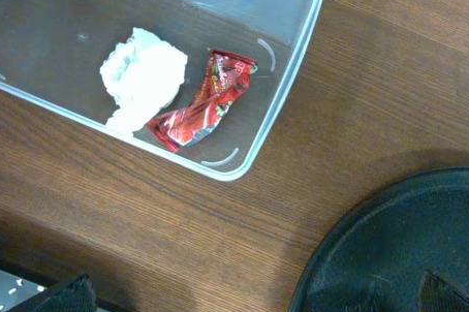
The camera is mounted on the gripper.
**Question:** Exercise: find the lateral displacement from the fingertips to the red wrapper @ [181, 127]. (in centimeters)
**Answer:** 6.9 cm to the left

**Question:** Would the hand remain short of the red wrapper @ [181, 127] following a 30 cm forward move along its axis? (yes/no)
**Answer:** No

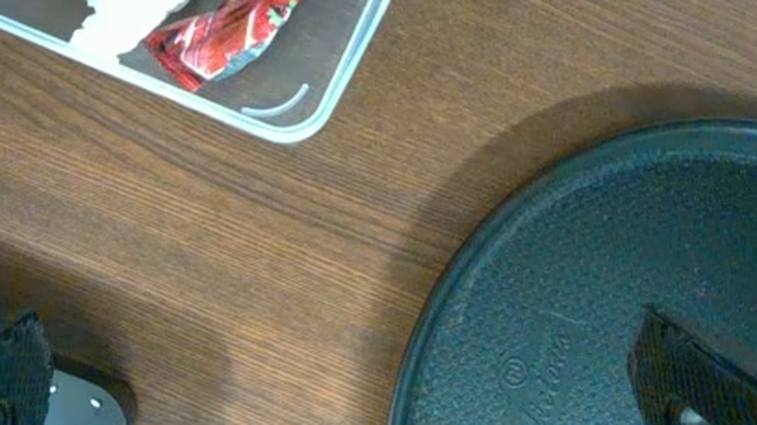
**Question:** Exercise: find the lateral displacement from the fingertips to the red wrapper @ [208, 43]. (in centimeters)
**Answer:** 6.7 cm to the left

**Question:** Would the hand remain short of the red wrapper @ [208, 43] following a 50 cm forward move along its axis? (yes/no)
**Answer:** No

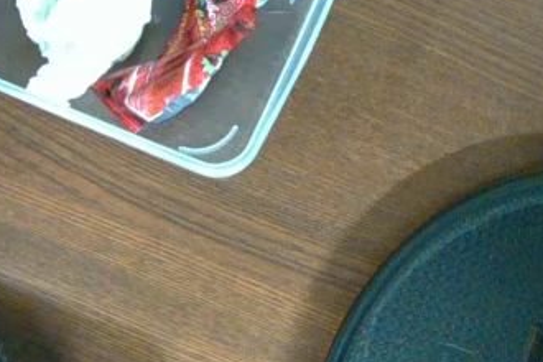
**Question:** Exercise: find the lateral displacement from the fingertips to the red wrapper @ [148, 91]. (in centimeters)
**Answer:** 6.7 cm to the left

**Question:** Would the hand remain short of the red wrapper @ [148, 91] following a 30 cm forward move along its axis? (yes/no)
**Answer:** No

